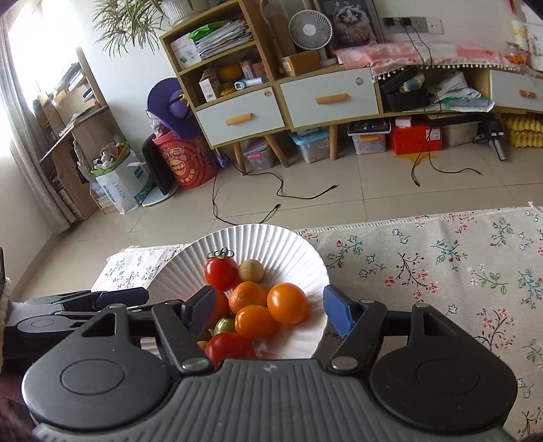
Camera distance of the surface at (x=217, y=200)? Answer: about 1.141m
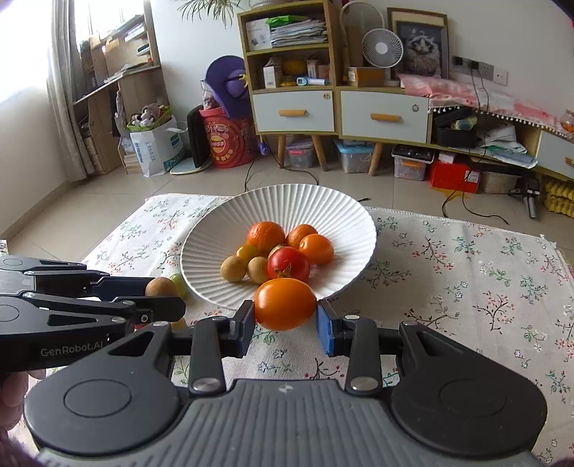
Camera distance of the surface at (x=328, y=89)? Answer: about 0.928m
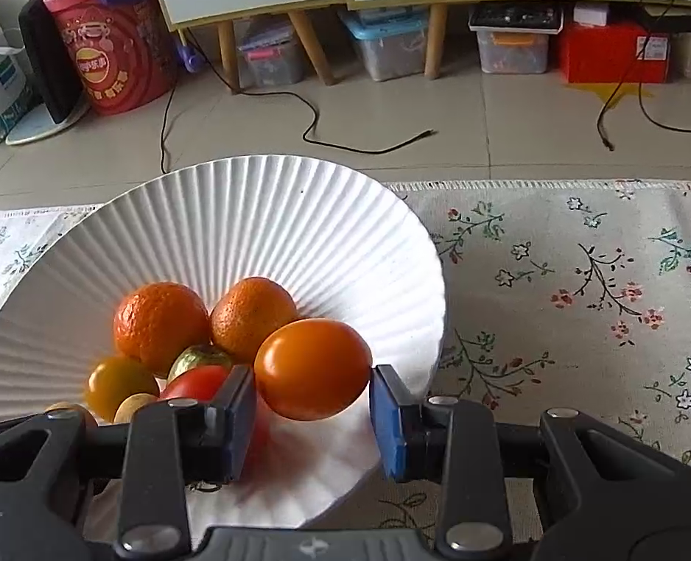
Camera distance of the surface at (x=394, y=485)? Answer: about 0.192m
